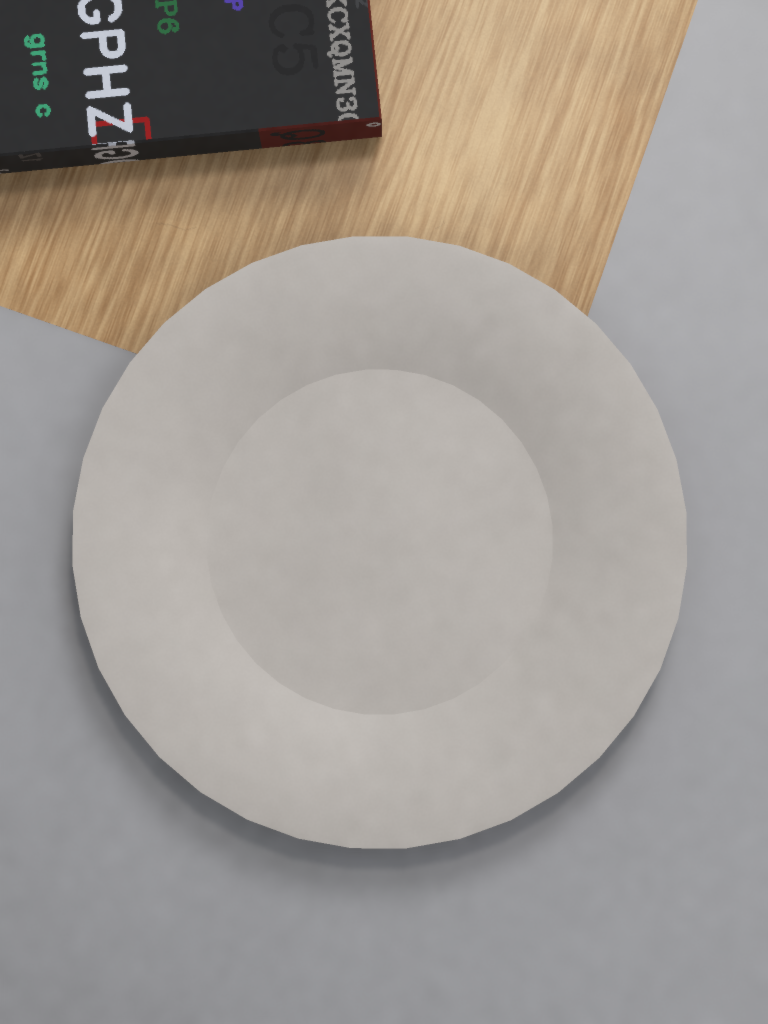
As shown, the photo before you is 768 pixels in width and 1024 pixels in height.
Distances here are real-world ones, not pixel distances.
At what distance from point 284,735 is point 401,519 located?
84 mm

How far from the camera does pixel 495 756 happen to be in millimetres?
734

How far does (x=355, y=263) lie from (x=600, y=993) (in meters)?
0.26

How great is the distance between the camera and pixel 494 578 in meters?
0.75

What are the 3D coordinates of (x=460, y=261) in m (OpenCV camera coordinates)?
(0.026, -0.086, 0.748)

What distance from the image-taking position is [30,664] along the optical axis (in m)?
0.75

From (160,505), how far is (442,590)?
10.0 centimetres

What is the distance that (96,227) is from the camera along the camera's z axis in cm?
76.3

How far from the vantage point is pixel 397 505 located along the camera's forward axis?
0.75 m

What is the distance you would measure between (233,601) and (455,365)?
0.365 ft

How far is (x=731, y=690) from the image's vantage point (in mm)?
748

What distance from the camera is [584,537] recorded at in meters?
0.74

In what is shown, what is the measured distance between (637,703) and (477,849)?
0.07 m

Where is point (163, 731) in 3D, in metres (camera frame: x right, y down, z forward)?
(-0.074, 0.074, 0.732)

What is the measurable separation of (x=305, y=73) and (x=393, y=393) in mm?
113

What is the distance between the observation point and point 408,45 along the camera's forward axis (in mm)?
770

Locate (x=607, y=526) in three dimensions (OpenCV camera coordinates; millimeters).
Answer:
(76, 5, 743)

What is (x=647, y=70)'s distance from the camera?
76.9 cm
